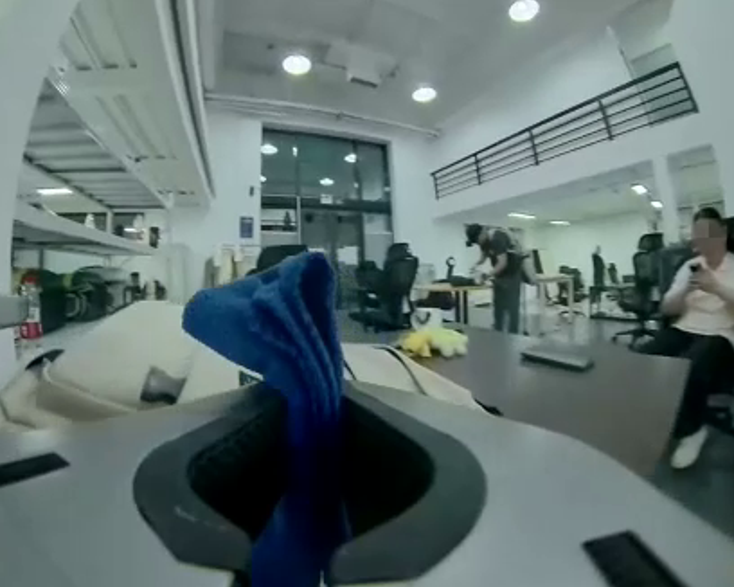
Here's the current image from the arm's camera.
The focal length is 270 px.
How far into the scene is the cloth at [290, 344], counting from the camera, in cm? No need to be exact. 9 cm
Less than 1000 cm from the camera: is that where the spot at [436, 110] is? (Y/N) Y
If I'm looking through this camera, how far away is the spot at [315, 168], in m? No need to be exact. 5.92 m
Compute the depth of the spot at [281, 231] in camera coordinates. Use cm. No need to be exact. 566 cm
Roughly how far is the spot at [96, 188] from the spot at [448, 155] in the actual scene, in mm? 7187 mm
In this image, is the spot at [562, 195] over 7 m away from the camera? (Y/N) N
